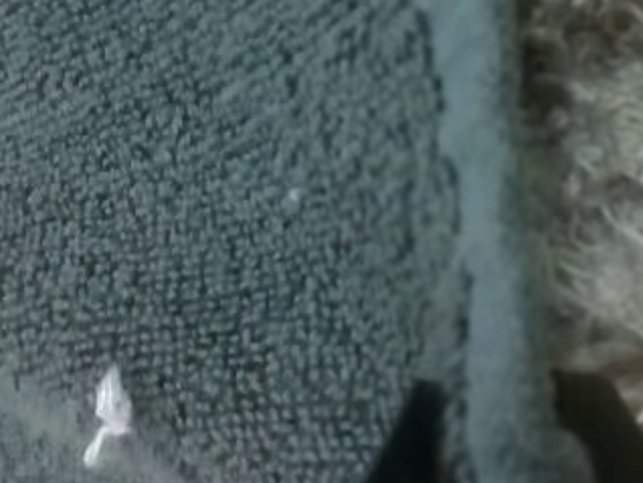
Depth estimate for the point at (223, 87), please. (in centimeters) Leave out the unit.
14.1
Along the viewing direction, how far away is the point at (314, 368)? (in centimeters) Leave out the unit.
14.3
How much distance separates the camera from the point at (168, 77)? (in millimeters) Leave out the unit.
146
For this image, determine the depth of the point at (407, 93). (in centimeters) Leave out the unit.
12.3
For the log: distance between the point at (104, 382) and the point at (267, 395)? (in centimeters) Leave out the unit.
3.0
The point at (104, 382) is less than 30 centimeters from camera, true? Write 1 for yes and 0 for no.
1
